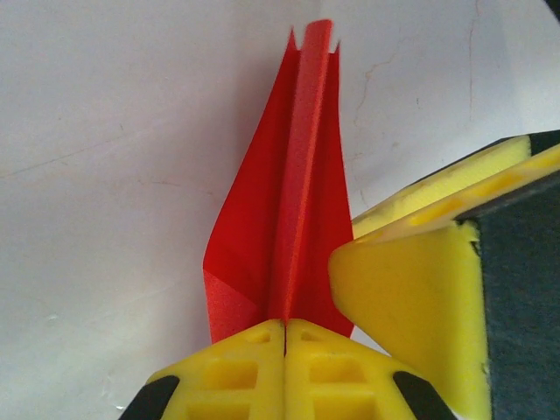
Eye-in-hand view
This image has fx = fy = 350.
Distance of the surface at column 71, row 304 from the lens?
4.0 inches
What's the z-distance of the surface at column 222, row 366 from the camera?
2.8 inches
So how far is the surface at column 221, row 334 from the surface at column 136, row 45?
4.0 inches
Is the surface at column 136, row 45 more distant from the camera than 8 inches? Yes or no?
no
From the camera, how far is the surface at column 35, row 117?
3.9 inches
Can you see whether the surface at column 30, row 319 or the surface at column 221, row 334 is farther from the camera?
the surface at column 221, row 334
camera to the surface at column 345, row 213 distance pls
4.6 inches
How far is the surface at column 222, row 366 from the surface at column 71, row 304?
2.3 inches
